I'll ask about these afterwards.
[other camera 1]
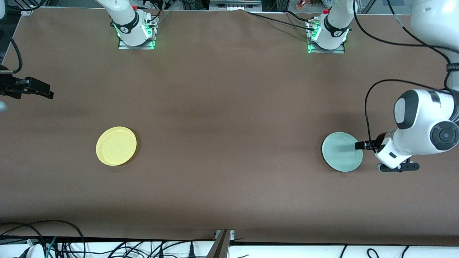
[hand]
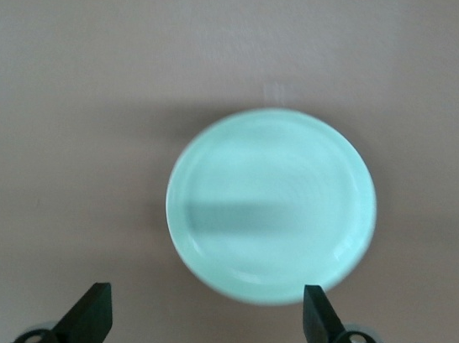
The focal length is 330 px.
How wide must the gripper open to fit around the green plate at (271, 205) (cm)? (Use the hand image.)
19.0
